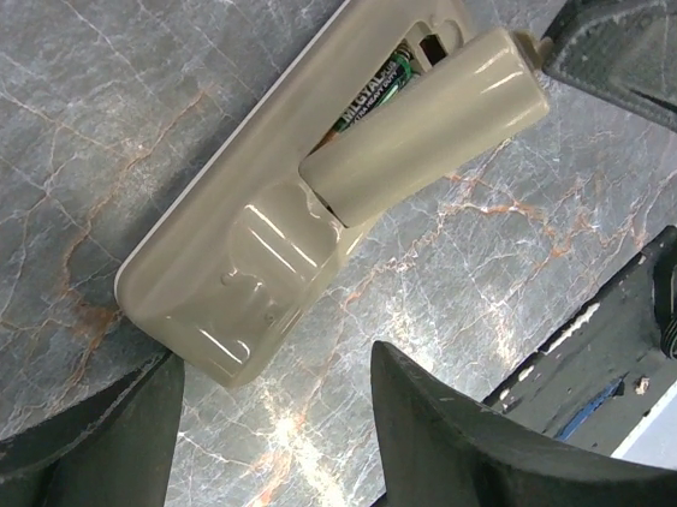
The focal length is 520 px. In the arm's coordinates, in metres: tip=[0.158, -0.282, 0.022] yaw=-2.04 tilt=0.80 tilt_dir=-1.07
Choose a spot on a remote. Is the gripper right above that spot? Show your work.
Remote: pixel (231, 276)
Where the gripper would land: (273, 354)
Error right in the image ~ -0.014 m
Error up in the image ~ 0.026 m
Image right, in the arm's axes = (cos(yaw), sin(yaw)) = (cos(-2.04), sin(-2.04)) = (-0.452, -0.892)
Image up, in the arm's axes = (-sin(yaw), cos(yaw)) = (0.892, -0.452)
Move = error right * image right + error up * image up = -0.014 * (-0.452, -0.892) + 0.026 * (0.892, -0.452) = (0.030, 0.001) m
Target = tip + move = (0.158, -0.282) + (0.030, 0.001) = (0.188, -0.281) m
Length of the move = sqrt(0.030**2 + 0.001**2) = 0.030 m
Lined up (within 0.02 m)? 0.030 >= 0.02, so no
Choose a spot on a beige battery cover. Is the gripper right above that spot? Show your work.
Beige battery cover: pixel (423, 120)
Where the gripper would land: (273, 354)
Error right in the image ~ 0.024 m
Error up in the image ~ 0.064 m
Image right, in the arm's axes = (cos(yaw), sin(yaw)) = (cos(-2.04), sin(-2.04)) = (-0.452, -0.892)
Image up, in the arm's axes = (-sin(yaw), cos(yaw)) = (0.892, -0.452)
Move = error right * image right + error up * image up = 0.024 * (-0.452, -0.892) + 0.064 * (0.892, -0.452) = (0.046, -0.050) m
Target = tip + move = (0.158, -0.282) + (0.046, -0.050) = (0.204, -0.332) m
Length of the move = sqrt(0.046**2 + (-0.050)**2) = 0.068 m
Lined up (within 0.02 m)? 0.068 >= 0.02, so no
